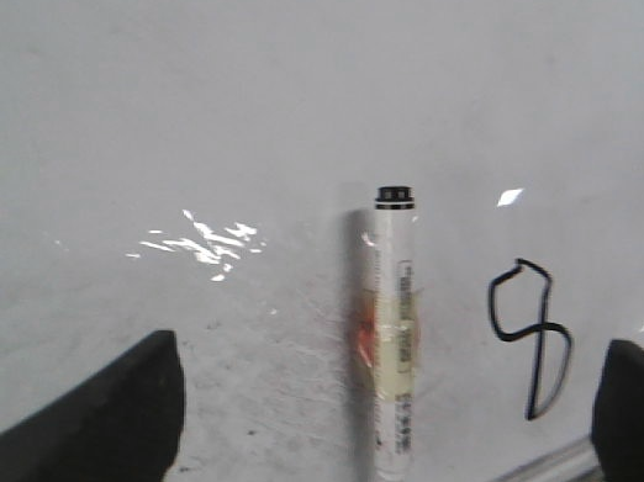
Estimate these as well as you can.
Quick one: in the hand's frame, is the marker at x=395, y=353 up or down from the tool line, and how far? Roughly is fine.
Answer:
It's 7 centimeters down in the gripper's frame.
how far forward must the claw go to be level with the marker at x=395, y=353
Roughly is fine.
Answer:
11 centimeters more.
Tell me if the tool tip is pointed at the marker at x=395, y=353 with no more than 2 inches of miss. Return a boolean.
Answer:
False
